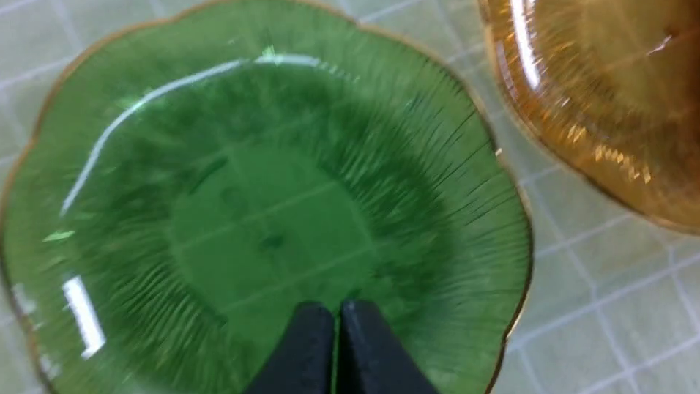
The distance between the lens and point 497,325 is 32.5 centimeters.
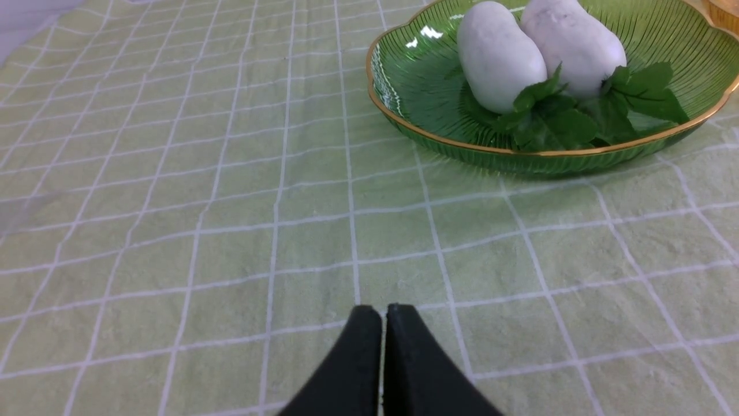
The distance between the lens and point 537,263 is 27.7 centimeters.
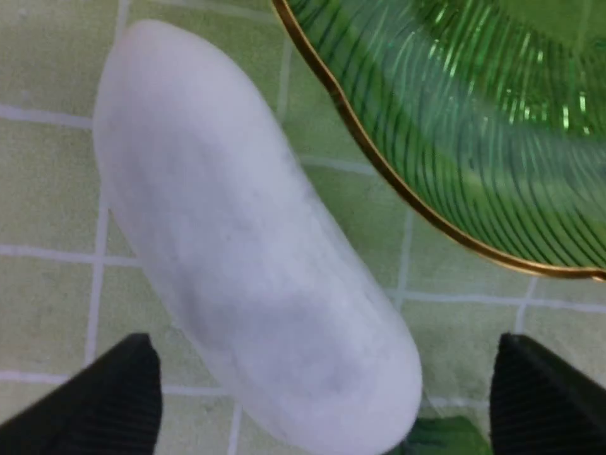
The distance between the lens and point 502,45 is 19.1 centimeters.
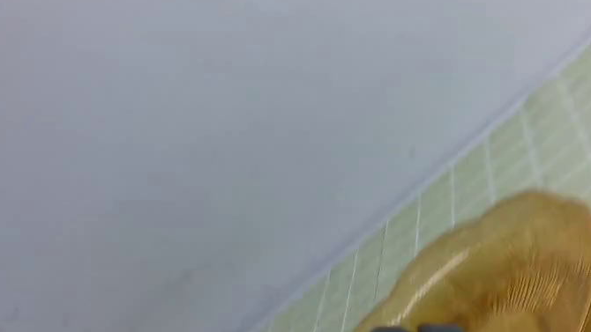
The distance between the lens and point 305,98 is 81.7 centimeters.
